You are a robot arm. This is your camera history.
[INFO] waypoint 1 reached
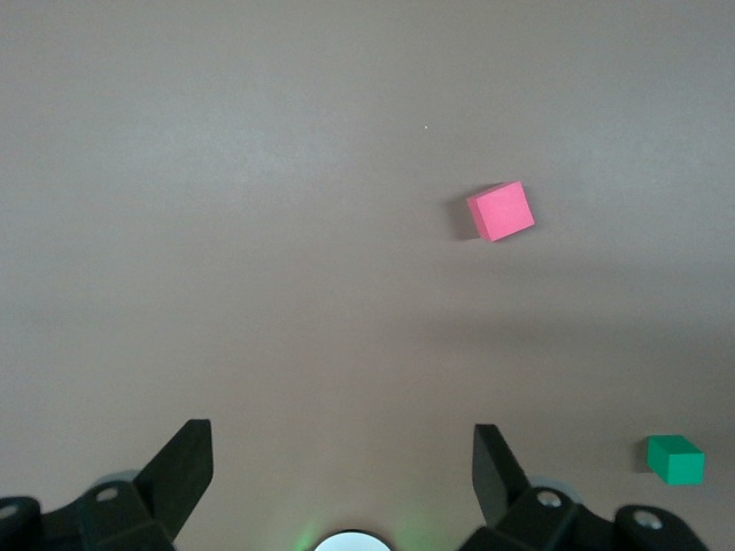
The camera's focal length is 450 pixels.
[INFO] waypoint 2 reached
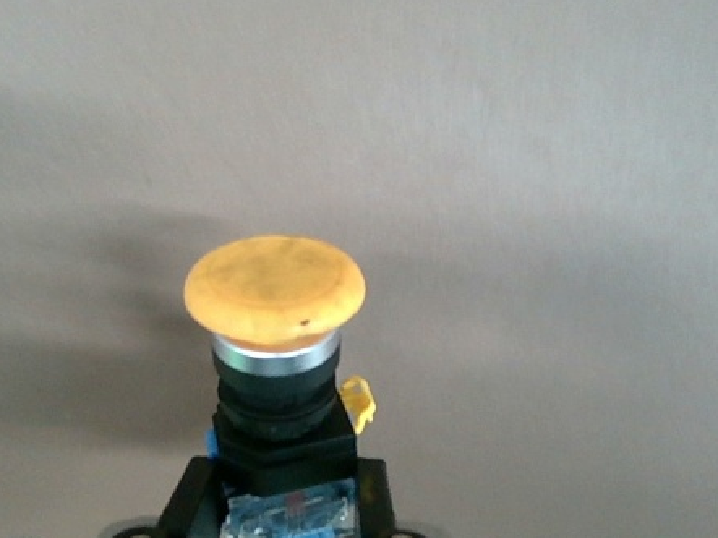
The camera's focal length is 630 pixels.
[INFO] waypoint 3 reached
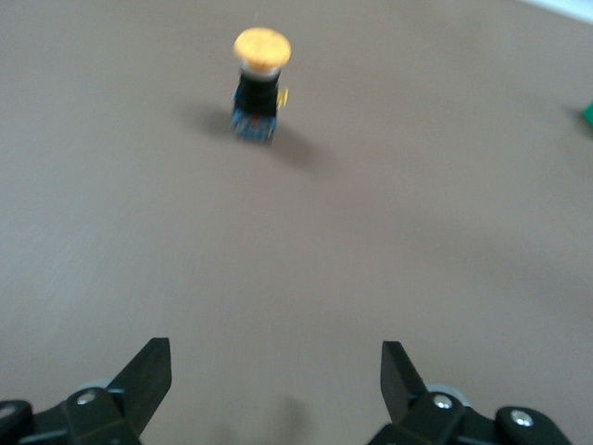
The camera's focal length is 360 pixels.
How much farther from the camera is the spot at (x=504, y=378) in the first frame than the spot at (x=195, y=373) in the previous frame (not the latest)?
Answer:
45.4 cm
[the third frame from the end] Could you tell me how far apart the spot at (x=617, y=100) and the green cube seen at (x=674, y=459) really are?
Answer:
51.5 cm
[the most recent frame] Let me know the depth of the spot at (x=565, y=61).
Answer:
44.3 cm
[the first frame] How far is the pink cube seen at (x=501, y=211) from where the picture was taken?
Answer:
56.4 cm
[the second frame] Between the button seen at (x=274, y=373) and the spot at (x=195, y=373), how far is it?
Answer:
9.2 cm
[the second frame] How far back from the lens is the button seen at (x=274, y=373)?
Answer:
12.7 cm
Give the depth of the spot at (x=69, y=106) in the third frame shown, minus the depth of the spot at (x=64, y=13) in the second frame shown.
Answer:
10.1 cm
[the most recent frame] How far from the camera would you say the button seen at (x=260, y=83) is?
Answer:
25.8 cm
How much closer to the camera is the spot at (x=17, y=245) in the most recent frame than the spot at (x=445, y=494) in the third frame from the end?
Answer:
48.4 cm
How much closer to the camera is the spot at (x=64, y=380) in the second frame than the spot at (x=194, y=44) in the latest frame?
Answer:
14.4 cm
